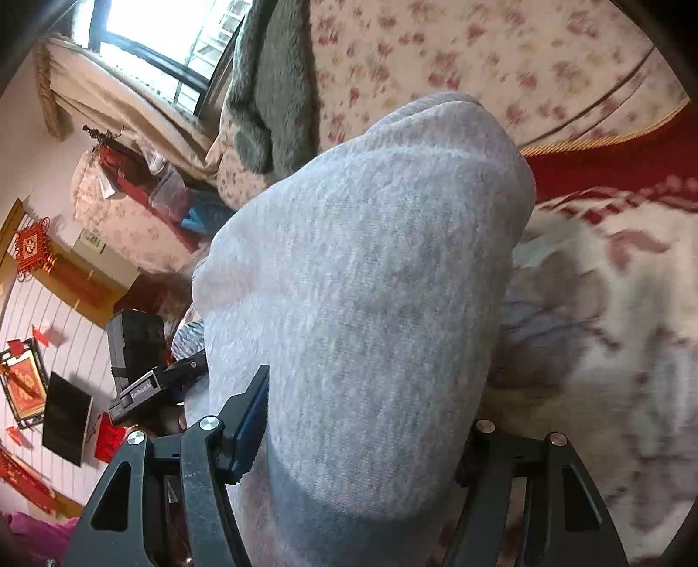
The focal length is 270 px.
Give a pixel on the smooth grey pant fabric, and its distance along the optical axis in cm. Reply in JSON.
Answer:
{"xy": [371, 305], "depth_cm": 7.9}

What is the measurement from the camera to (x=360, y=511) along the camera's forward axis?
6.4 cm

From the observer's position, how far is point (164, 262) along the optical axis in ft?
4.723

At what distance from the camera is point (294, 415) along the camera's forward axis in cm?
8.5

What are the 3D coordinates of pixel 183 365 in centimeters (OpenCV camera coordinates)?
(-12.6, 5.0, 17.7)

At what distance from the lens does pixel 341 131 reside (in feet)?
1.497

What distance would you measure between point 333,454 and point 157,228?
5.633 ft

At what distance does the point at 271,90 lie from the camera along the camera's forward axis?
1.441 feet

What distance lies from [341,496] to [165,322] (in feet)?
5.619

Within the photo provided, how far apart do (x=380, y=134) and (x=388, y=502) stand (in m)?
0.138

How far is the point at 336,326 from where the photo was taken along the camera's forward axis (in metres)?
0.083

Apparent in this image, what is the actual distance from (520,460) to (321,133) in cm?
60.6

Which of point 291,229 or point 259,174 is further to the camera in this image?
point 259,174

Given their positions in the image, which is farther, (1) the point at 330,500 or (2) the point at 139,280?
(2) the point at 139,280

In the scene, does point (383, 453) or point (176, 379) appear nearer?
point (383, 453)

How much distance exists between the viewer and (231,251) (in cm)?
14.0

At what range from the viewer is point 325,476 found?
7.2 cm

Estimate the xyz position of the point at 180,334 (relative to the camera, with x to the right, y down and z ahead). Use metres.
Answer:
(-0.155, 0.032, 0.217)
